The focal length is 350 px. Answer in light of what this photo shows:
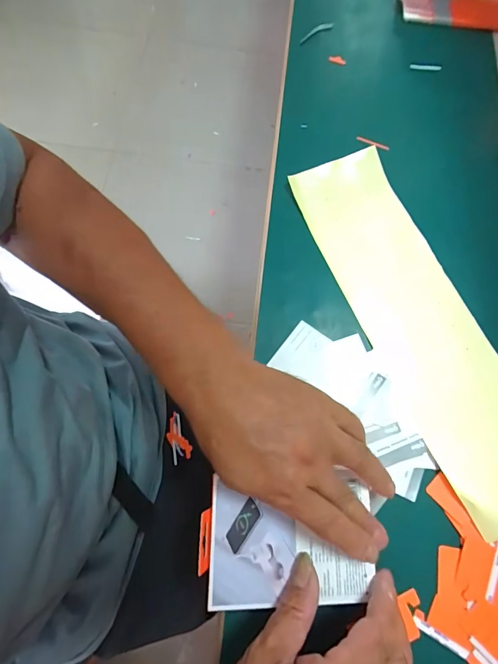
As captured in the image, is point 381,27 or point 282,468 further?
point 381,27

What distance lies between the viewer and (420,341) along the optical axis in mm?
335

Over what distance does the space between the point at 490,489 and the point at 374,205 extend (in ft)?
0.986

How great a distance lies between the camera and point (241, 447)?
0.785ft

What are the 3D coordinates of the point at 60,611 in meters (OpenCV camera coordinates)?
(-0.175, 0.265, 0.371)

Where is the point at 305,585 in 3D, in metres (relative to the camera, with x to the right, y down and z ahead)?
(0.042, 0.176, 0.251)

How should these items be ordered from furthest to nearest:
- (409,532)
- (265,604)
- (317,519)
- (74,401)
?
1. (74,401)
2. (409,532)
3. (265,604)
4. (317,519)

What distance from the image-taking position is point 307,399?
0.260 m

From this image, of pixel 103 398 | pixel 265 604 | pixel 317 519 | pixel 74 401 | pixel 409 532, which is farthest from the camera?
pixel 103 398

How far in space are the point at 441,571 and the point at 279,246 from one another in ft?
1.096

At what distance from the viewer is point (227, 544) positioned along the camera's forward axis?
0.276 m

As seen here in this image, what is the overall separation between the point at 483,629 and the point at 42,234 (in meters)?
0.459

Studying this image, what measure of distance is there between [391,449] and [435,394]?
0.221 ft

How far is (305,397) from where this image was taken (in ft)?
0.855

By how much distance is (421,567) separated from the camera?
0.288 metres

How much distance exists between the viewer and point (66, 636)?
14.76 inches

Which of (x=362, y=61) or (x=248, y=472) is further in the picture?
(x=362, y=61)

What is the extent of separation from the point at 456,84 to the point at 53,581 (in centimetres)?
70.4

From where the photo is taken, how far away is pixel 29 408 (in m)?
0.313

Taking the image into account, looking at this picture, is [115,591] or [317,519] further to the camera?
[115,591]

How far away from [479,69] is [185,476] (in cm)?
67.2

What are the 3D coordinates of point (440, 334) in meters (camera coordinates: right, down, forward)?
(0.195, 0.002, 0.337)

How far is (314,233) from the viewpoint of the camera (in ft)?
1.264
